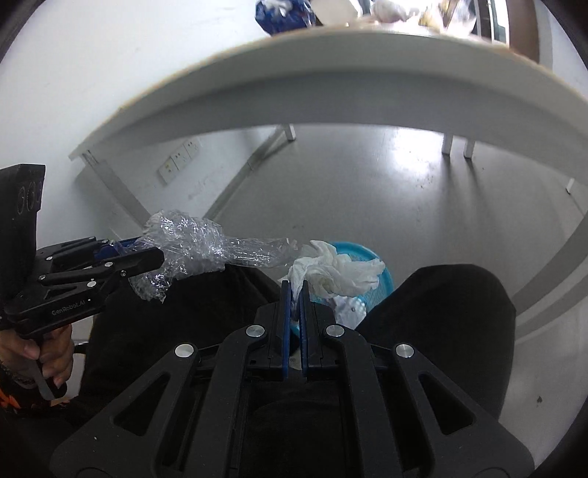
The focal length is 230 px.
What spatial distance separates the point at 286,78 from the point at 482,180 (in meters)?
1.27

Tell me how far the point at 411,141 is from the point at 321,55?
1.37m

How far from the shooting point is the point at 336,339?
75mm

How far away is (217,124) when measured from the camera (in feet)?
0.56

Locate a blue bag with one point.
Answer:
(283, 15)

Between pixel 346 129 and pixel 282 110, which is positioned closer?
pixel 282 110

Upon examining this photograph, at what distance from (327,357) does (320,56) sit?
5.54 inches

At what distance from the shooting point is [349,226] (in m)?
0.90

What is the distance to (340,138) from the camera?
1320 mm

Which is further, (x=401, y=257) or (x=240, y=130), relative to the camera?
(x=240, y=130)

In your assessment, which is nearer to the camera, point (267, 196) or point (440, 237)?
point (440, 237)

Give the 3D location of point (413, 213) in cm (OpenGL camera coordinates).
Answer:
(51.0, 8.4, -85.6)

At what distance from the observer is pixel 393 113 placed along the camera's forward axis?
0.12 metres

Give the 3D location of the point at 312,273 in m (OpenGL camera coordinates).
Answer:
(0.011, -0.023, -0.128)

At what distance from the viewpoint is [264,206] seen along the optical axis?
3.565 feet

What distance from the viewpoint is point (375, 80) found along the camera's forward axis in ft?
0.32

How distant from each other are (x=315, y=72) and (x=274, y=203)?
98.4 cm

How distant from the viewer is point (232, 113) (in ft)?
0.51
